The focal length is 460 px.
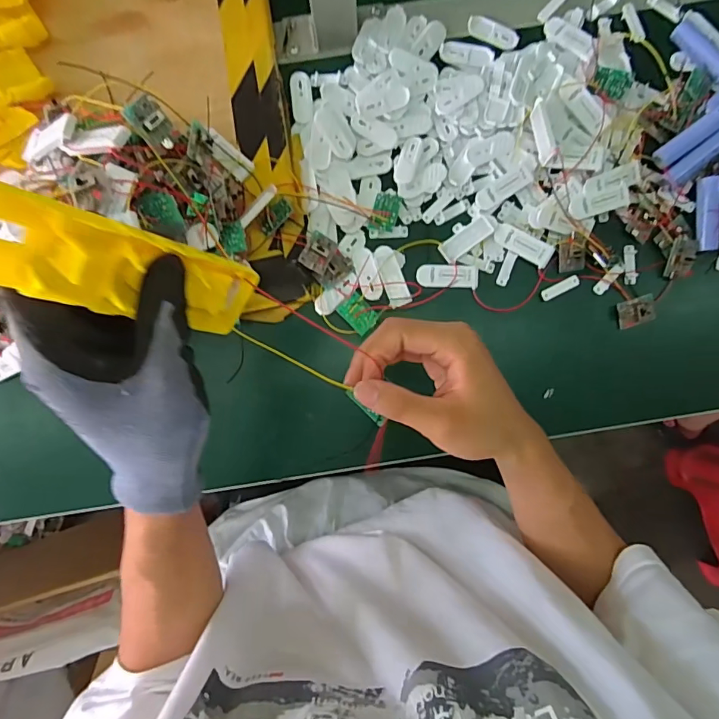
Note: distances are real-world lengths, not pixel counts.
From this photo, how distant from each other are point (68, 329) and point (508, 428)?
25.1 cm

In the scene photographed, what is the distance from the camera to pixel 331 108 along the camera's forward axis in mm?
436

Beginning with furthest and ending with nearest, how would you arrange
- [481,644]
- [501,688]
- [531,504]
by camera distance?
1. [531,504]
2. [481,644]
3. [501,688]

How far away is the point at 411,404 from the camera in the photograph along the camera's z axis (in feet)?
0.897

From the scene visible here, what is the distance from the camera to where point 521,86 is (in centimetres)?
42.3

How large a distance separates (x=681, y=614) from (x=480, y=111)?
0.424m

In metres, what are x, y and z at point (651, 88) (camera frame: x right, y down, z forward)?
(0.270, -0.249, 0.427)

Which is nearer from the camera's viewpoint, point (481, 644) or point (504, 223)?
point (481, 644)

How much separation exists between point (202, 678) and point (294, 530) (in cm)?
24.0

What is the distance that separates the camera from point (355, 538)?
1.434ft

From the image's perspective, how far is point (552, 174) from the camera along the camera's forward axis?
0.432 m

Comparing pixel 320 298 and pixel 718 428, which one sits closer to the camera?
pixel 320 298

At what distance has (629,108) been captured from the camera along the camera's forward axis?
1.386ft

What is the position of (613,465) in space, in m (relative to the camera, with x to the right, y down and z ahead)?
(0.647, 0.272, 1.130)

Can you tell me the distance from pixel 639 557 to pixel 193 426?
0.326 m

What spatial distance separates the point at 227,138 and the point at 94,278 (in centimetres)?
27.8

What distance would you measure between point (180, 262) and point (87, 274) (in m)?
0.041

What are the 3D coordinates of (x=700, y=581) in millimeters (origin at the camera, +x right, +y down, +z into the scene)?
(864, 562, 1104)

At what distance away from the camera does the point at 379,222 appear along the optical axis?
1.415 feet

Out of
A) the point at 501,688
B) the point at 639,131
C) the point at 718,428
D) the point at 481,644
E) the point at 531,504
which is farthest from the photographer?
the point at 718,428

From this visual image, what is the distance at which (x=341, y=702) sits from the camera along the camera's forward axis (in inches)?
10.61

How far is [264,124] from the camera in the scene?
1.430 feet
